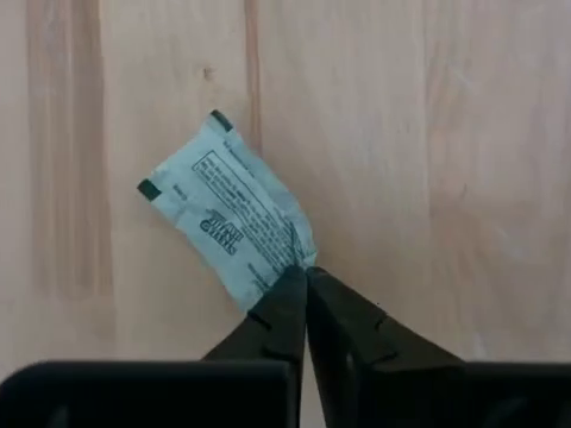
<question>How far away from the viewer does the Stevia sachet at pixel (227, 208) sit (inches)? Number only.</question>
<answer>4.5</answer>
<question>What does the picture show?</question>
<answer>A black gripper is at the end of a small pale packet with dark green corners and printed text, lying on a light wooden surface.</answer>
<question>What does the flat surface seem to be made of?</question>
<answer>It seems to be made of wood.</answer>
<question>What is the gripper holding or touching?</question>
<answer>A small printed packet</answer>
